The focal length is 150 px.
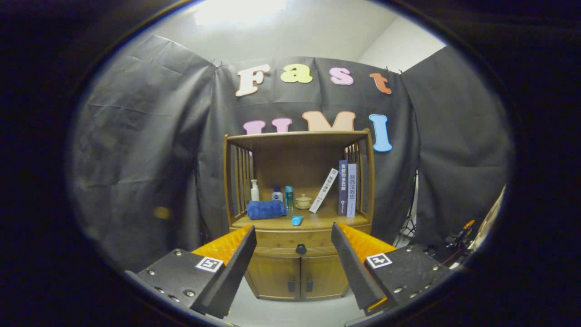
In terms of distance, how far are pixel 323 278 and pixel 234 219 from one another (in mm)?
495

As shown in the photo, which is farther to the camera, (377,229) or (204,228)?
(377,229)

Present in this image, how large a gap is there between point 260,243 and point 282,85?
1.099 meters

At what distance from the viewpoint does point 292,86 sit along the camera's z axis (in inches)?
35.63

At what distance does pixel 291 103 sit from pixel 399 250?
1006 mm

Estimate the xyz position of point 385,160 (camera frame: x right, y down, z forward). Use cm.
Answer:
(62.4, -7.5, 87.9)

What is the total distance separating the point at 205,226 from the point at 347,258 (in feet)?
3.126

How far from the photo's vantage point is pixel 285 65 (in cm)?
90.9

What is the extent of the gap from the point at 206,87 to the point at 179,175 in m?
0.748

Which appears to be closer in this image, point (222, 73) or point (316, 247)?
point (316, 247)

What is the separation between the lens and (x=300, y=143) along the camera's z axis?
2.182ft

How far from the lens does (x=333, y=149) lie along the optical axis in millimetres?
845

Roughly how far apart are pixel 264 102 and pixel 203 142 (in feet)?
1.658

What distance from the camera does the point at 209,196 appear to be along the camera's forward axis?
0.791m

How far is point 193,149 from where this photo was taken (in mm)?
761

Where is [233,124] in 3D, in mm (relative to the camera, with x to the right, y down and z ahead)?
(-404, -346, 888)

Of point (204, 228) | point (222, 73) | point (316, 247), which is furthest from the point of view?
point (222, 73)

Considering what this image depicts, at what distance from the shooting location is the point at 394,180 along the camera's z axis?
2.822ft

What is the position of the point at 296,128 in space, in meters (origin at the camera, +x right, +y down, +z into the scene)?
(0.014, -0.292, 0.884)

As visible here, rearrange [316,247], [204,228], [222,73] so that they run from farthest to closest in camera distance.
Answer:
[222,73] > [204,228] > [316,247]

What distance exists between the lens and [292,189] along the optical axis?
77.4cm

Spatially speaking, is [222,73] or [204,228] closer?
[204,228]

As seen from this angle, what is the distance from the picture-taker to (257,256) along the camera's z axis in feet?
1.588
